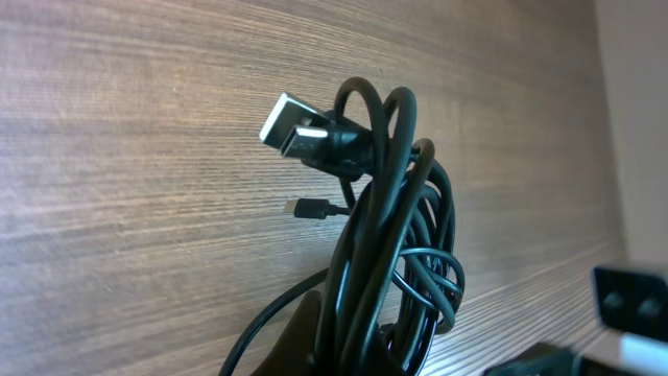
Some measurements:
Ranking the spot at pixel (259, 91) and the spot at pixel (598, 74) by distance from the camera, which comes out farther?
Answer:
spot at pixel (598, 74)
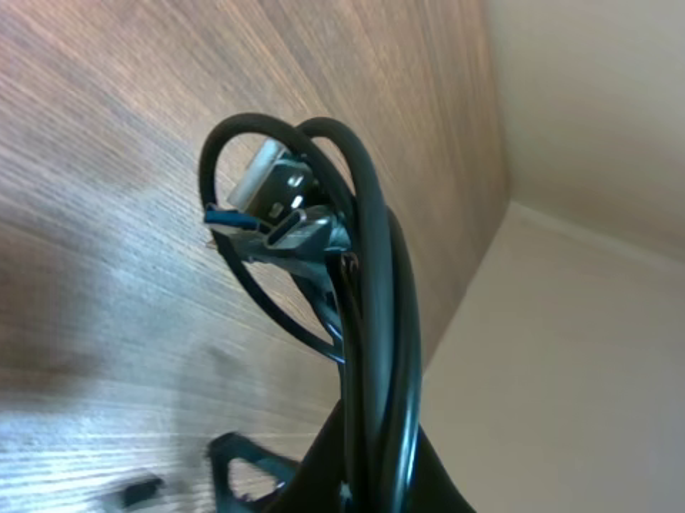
Ranking the spot at pixel (561, 42) and the spot at pixel (631, 225) by distance from the camera, which comes out farther?
Answer:
spot at pixel (631, 225)
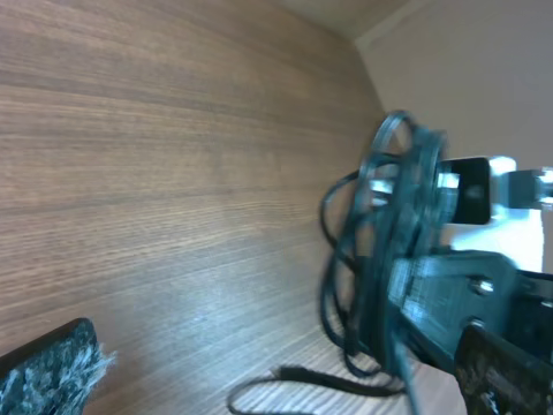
Ranking the spot at pixel (82, 264) and the spot at pixel (310, 322) by distance from the camera, which comes out farther?
Answer:
spot at pixel (310, 322)
